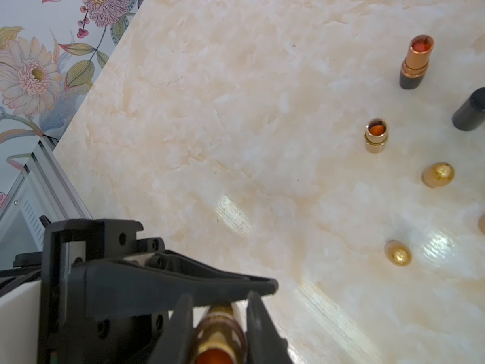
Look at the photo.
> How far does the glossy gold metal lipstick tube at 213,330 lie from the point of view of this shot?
8.8 cm
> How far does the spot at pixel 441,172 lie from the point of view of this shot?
23.3 cm
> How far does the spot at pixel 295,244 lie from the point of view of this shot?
30.5 cm
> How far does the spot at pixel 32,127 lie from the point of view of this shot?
49.6 cm
